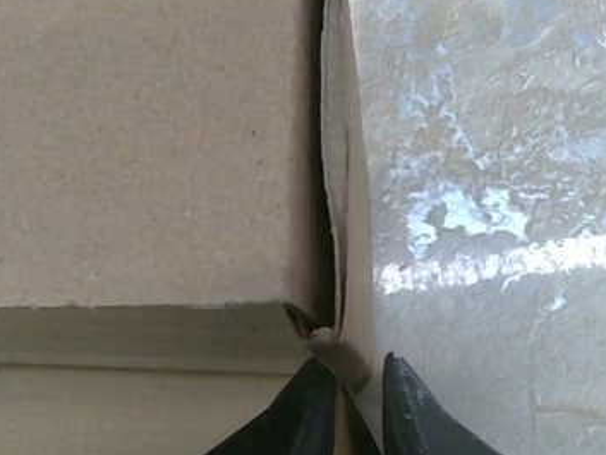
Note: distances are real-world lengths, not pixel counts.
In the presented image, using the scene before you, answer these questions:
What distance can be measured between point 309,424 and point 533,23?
122 mm

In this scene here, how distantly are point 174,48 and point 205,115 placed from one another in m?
0.012

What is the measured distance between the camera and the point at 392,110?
17.1 centimetres

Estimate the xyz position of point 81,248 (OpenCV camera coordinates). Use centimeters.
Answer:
(-3.0, 0.3, 9.7)

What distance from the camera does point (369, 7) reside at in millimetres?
177

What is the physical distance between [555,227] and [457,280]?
0.027 m

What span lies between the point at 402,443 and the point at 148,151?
55 mm

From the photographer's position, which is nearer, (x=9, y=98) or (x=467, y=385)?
(x=9, y=98)

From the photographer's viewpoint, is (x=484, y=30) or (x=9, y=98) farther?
(x=484, y=30)

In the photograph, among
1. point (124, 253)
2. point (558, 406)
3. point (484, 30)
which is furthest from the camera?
point (484, 30)

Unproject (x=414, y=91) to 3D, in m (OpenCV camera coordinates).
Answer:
(0.028, -0.034, 0.171)

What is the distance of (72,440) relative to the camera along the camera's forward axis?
0.161 m

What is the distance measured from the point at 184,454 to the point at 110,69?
0.306 ft

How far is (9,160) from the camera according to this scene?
0.336ft

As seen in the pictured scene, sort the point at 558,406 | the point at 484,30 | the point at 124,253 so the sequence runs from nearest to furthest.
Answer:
1. the point at 124,253
2. the point at 558,406
3. the point at 484,30

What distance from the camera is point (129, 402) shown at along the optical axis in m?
0.163

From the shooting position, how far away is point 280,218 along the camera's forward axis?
94 mm

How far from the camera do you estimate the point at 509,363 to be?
0.505ft

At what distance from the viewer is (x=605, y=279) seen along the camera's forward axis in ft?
0.509

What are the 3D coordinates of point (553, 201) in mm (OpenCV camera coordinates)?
(61, -6, 161)

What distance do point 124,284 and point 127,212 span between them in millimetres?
10

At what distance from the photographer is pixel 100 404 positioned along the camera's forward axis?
163mm

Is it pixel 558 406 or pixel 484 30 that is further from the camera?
pixel 484 30
